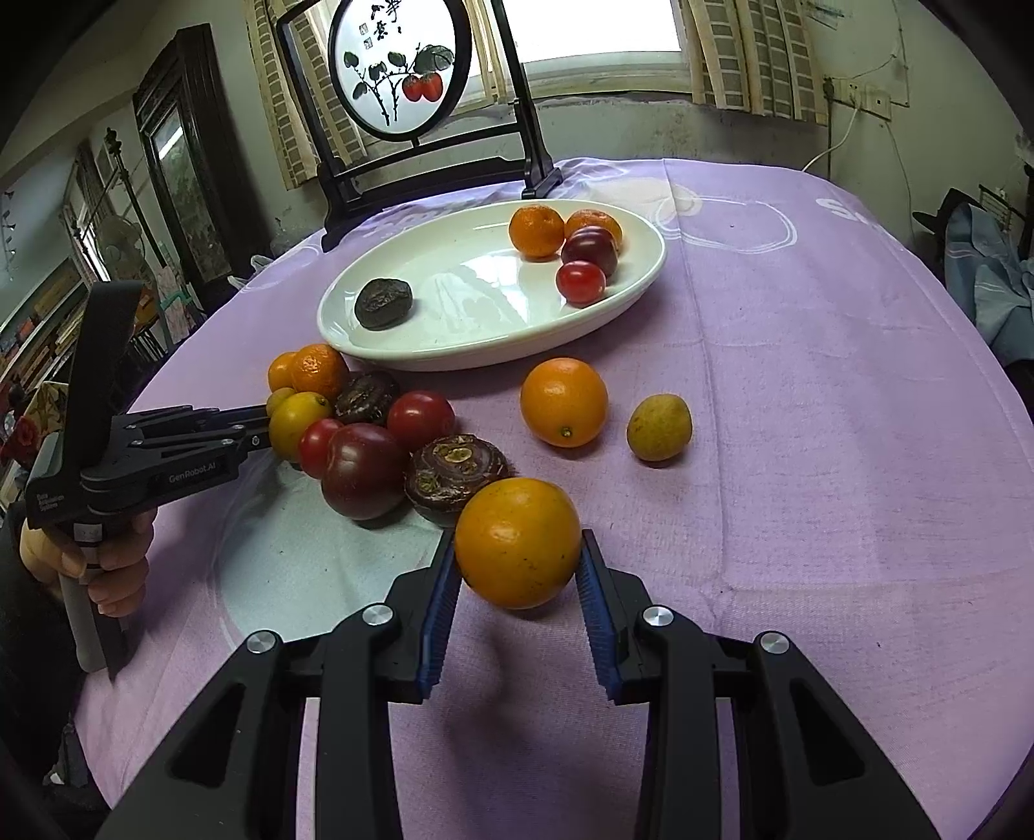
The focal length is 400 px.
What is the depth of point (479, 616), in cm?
13.0
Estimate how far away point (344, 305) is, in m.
0.28
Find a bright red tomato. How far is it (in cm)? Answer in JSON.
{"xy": [314, 444], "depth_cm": 17.6}
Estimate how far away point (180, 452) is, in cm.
13.5
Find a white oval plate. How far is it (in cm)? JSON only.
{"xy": [486, 304], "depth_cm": 26.4}
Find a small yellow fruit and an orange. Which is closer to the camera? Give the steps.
Small yellow fruit: at (658, 433), depth ≈ 14.6 cm
Orange: at (518, 532), depth ≈ 9.9 cm
Compare the depths: 9.9 < 14.6
Closer to the camera: orange
